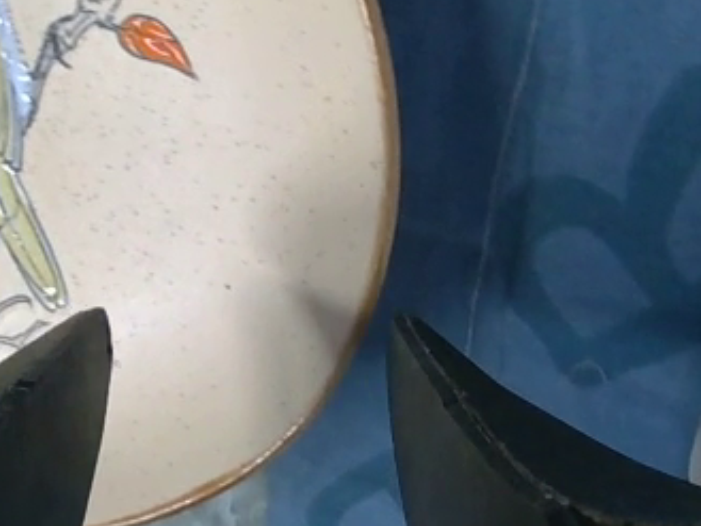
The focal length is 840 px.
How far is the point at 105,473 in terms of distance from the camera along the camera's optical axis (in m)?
0.19

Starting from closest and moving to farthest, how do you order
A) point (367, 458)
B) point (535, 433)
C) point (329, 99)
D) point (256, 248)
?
point (535, 433), point (329, 99), point (256, 248), point (367, 458)

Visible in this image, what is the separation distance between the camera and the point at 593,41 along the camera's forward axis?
153 mm

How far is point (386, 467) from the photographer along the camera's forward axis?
217mm

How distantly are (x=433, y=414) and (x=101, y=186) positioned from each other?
0.11 m

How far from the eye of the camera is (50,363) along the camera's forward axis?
11.5 centimetres

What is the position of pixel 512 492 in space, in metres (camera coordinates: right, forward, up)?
(0.014, 0.076, -0.020)

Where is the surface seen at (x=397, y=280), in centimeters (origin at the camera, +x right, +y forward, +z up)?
(1.0, 19.3, -0.4)

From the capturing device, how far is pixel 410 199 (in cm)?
18.3

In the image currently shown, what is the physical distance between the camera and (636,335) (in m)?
0.17

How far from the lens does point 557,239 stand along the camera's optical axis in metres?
0.17

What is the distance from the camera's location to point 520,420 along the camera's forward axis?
0.323 feet

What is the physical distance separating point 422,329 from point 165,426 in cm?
7.7

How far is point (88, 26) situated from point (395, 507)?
141 mm

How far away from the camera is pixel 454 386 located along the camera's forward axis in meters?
0.11

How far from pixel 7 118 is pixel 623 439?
0.515 ft

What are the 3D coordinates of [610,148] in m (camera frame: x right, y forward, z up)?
(0.048, 0.159, 0.021)

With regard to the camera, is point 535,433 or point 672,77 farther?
point 672,77

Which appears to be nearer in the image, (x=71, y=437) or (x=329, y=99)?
(x=71, y=437)

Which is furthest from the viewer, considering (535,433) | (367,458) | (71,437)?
(367,458)

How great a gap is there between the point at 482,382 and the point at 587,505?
44 millimetres

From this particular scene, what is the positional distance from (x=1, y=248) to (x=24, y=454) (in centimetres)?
11.8
